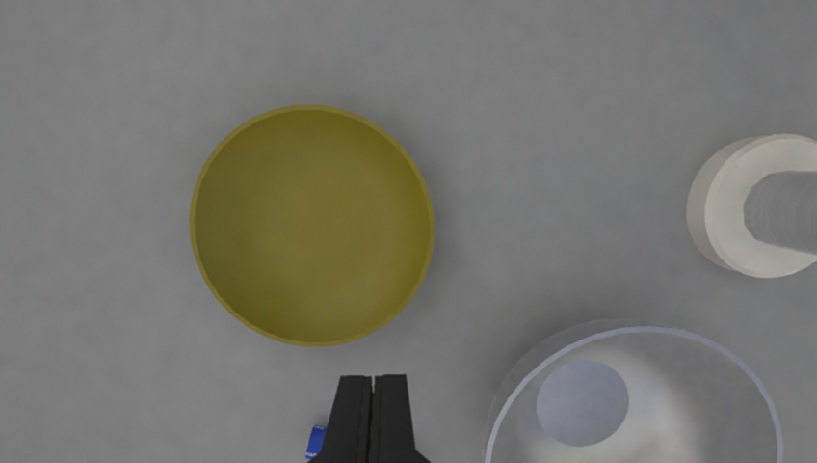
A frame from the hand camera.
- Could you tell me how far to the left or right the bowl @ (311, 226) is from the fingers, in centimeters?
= left by 4.9
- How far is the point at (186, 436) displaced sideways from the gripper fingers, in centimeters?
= left by 14.4
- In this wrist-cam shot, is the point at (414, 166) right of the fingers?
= yes
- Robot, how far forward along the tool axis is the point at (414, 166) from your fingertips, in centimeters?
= 13.9
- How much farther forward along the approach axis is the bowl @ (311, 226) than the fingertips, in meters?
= 0.149
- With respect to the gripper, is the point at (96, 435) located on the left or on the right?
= left
